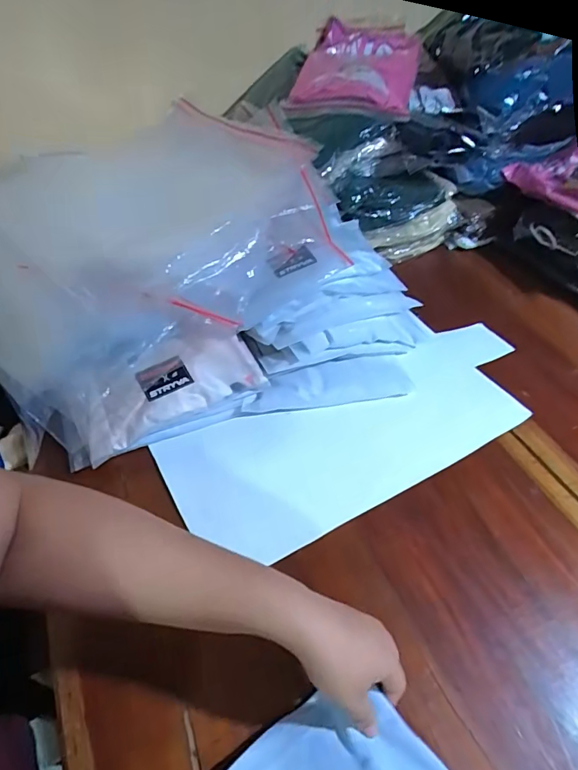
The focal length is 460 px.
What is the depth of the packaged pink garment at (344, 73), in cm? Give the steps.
Opposite edges: (298, 74), (417, 73)
True span ≈ 19.5 cm
Span in the image = √((417 − 298)² + (74 − 73)²) = 119 px
Distance = focal length × true span ÷ span in the image = 460 × 19.5 ÷ 119 = 75.4 cm
